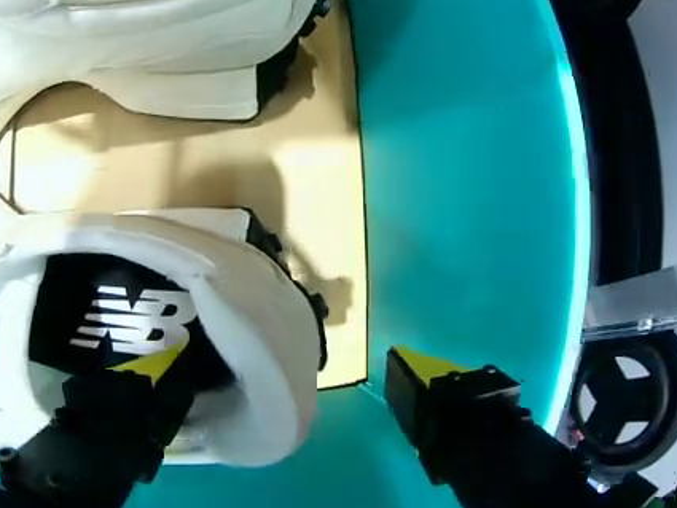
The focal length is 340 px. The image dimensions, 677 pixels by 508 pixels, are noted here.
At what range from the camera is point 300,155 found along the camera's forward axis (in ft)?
0.59

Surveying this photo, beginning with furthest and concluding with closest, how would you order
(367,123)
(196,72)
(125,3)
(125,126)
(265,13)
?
(367,123), (125,126), (196,72), (265,13), (125,3)

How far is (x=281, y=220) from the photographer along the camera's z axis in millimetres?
180

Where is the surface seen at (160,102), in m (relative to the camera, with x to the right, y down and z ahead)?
(-0.085, -0.073, 0.135)

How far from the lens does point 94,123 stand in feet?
0.45

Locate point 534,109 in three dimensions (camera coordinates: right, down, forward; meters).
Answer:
(0.058, -0.040, 0.079)

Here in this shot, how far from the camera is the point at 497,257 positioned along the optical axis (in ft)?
0.33

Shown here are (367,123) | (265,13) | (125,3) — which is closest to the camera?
(125,3)

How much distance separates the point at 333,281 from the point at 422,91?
11.3 cm

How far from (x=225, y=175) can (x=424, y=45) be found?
4.67 inches

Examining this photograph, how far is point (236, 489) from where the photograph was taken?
0.11m

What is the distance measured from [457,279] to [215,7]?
12.9 cm

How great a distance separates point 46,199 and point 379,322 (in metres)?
0.20

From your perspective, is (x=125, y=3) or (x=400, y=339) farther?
(x=400, y=339)

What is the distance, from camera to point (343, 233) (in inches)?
7.61

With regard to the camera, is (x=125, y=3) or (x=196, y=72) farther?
(x=196, y=72)

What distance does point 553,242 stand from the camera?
80 mm

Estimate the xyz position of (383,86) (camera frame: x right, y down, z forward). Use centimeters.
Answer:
(2.5, -8.6, 16.0)

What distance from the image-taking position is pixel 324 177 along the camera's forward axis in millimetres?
186

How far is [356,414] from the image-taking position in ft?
0.56

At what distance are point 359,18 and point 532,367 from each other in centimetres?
20.3

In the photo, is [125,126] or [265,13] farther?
[125,126]

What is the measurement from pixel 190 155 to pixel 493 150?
0.14 m
